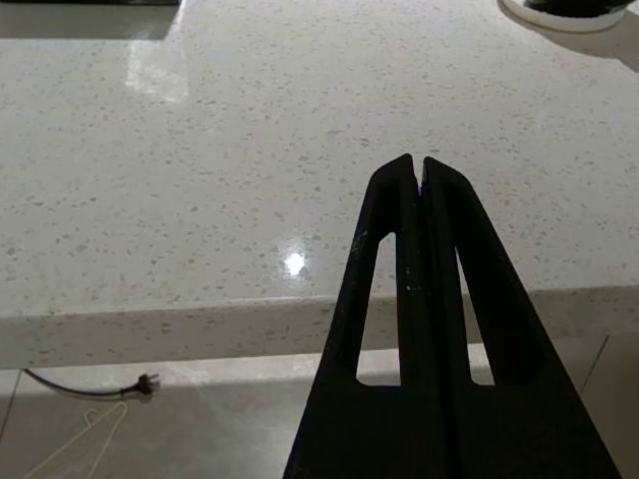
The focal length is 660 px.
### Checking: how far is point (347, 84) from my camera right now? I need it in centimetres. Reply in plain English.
41.3 cm from the camera.

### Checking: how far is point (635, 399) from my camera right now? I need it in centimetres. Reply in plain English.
88.2 cm from the camera.

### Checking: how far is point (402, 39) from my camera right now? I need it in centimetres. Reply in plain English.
45.5 cm from the camera.

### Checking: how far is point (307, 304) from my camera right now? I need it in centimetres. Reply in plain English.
28.8 cm from the camera.

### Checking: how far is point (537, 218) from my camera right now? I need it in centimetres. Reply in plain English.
32.7 cm from the camera.

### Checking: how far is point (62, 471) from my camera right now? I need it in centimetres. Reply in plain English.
111.7 cm from the camera.

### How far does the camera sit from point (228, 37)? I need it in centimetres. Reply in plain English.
About 45.3 cm from the camera.

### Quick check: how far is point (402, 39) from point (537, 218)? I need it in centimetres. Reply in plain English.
It comes to 18.9 cm.

